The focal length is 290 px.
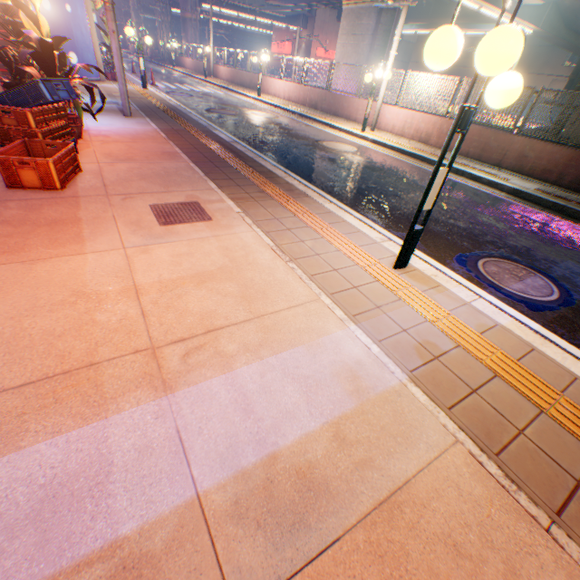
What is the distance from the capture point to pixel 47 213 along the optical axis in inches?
134

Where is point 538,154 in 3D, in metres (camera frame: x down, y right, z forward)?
(-4.10, 7.53, 8.77)

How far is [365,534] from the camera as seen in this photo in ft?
4.61

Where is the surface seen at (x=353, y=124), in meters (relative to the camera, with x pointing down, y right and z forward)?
(-8.09, 3.13, 14.19)

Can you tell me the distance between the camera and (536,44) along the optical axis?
3994 cm

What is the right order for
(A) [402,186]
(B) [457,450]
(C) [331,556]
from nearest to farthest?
(C) [331,556]
(B) [457,450]
(A) [402,186]

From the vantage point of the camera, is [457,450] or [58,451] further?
[457,450]

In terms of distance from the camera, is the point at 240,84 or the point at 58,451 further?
the point at 240,84

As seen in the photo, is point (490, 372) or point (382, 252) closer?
point (490, 372)

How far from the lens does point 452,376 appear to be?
2.27 m

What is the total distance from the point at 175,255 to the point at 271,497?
2431mm

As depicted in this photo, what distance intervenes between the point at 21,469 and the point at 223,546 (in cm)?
106

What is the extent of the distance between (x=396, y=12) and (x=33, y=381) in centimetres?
1966

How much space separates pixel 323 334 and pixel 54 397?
6.04 feet

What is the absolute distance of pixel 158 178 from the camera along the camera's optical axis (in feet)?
15.7

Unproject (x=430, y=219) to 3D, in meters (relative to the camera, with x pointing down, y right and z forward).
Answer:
(-1.36, 2.74, 5.63)

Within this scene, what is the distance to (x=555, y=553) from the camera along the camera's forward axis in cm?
145

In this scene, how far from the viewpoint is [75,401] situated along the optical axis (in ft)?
5.64

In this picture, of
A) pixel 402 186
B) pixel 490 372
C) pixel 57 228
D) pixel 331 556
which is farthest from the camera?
pixel 402 186

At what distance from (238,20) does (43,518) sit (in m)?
66.1

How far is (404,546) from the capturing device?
54.6 inches

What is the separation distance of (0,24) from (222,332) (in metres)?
7.18

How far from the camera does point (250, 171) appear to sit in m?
5.75
